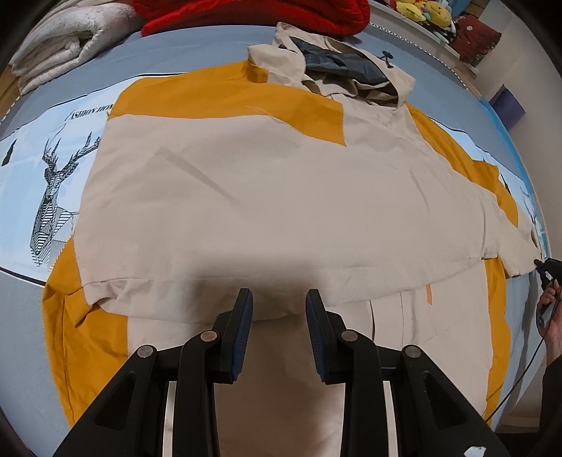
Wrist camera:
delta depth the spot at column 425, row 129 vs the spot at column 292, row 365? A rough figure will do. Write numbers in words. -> twelve centimetres
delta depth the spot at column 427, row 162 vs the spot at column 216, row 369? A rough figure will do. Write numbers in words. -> seventeen centimetres
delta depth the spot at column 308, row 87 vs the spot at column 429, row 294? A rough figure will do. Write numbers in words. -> four centimetres
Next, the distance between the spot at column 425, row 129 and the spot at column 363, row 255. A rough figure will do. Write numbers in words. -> twenty-seven centimetres
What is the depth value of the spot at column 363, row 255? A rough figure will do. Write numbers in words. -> seventeen centimetres
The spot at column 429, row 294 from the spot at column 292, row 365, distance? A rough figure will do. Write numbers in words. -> fifteen centimetres
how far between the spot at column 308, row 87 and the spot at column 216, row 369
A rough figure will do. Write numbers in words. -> twenty-eight centimetres
